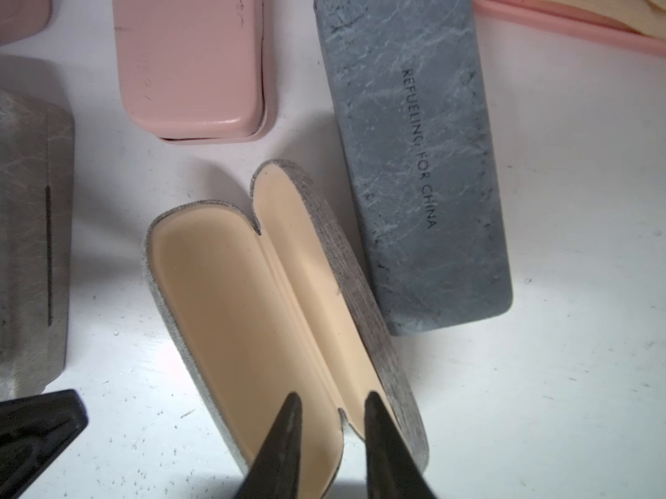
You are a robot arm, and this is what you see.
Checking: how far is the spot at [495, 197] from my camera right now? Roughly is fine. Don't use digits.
Thirteen centimetres.
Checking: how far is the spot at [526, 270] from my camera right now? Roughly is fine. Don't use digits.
Seventeen centimetres.
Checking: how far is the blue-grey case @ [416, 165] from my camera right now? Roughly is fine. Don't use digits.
Thirteen centimetres.
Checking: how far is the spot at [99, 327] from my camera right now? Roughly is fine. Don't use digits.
Eighteen centimetres.
